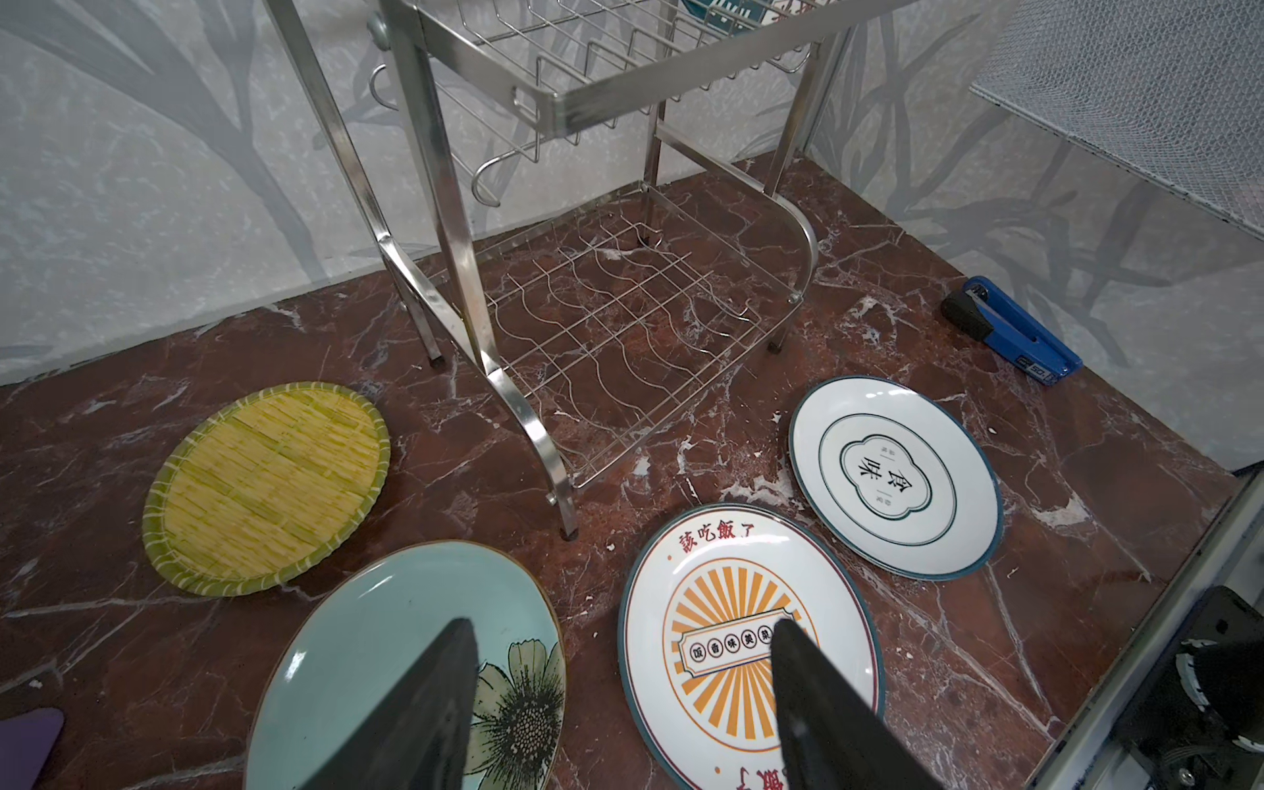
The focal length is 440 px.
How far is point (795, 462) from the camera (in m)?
0.42
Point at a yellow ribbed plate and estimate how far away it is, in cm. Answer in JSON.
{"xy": [265, 489], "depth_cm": 37.9}
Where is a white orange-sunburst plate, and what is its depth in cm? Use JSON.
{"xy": [731, 571], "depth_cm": 37.6}
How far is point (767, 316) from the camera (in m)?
0.56
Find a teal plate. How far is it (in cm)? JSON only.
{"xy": [379, 618], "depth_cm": 33.1}
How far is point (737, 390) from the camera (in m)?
0.49
